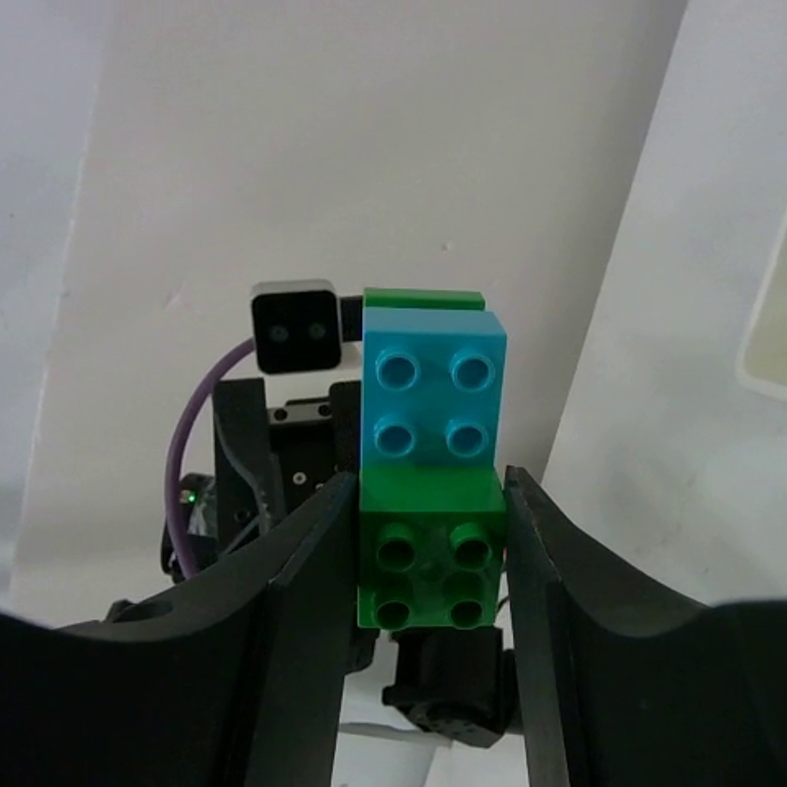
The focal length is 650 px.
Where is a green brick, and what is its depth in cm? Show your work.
Pixel: (430, 520)
Edges: (430, 626), (433, 467)
Size in the image = sqrt((433 - 430)**2 + (626 - 467)**2) = 159 px
Physical size ~ 3.5 cm
Distance from the camera = focal length * physical size / size in the image = 650 * 3.5 / 159 = 14.3 cm
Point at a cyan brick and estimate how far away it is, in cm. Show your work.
Pixel: (433, 361)
Edges: (431, 464), (435, 310)
Size in the image = sqrt((435 - 431)**2 + (464 - 310)**2) = 154 px
Physical size ~ 3.5 cm
Distance from the camera = focal length * physical size / size in the image = 650 * 3.5 / 154 = 14.8 cm
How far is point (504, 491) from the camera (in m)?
0.14
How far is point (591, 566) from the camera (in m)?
0.09
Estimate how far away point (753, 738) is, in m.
0.03
